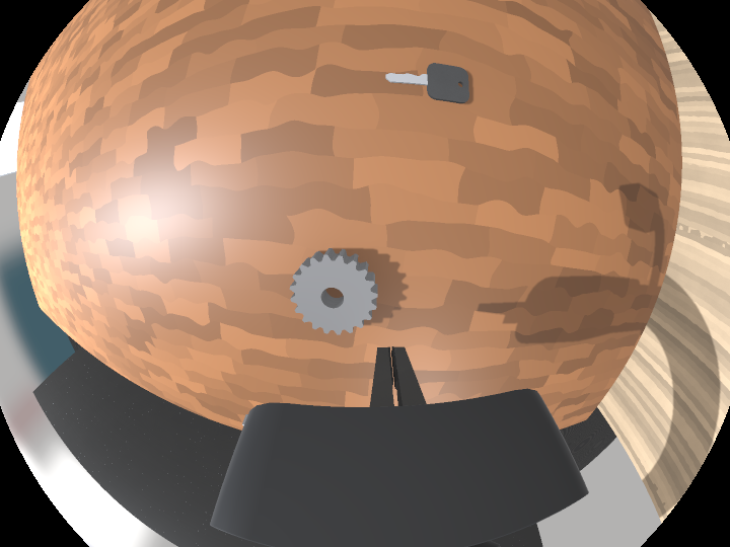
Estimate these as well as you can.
gripper translation to the gear: 3 cm to the left; 2 cm up; 4 cm forward
end effector centering move for the key: 3 cm to the right; 15 cm up
sideways alignment to point 240,123: 10 cm to the left
